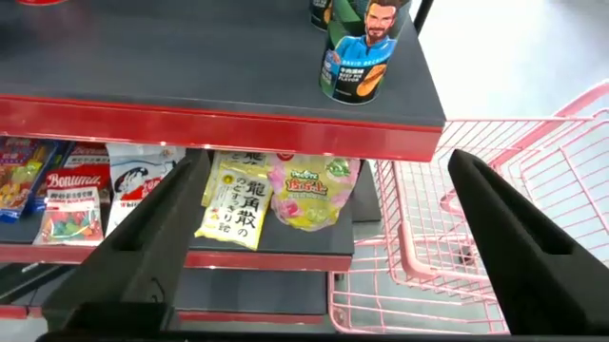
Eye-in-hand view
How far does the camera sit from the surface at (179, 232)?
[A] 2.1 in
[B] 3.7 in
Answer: B
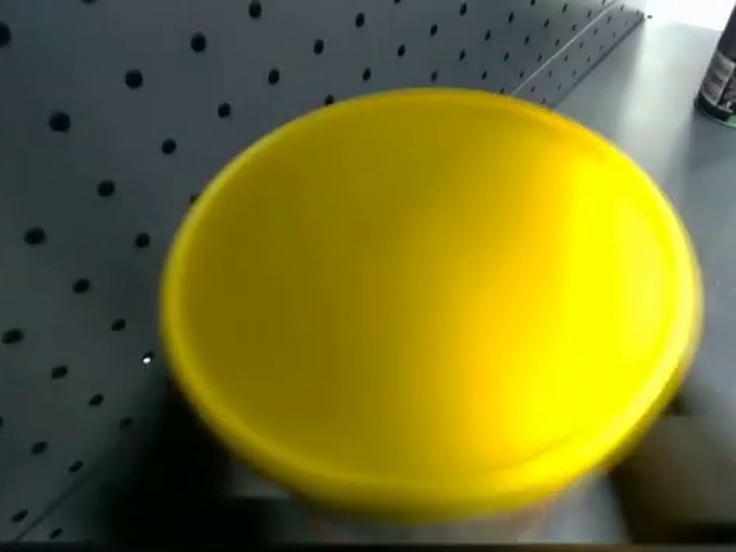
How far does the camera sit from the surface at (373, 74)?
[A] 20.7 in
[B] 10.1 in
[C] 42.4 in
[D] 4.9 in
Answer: B
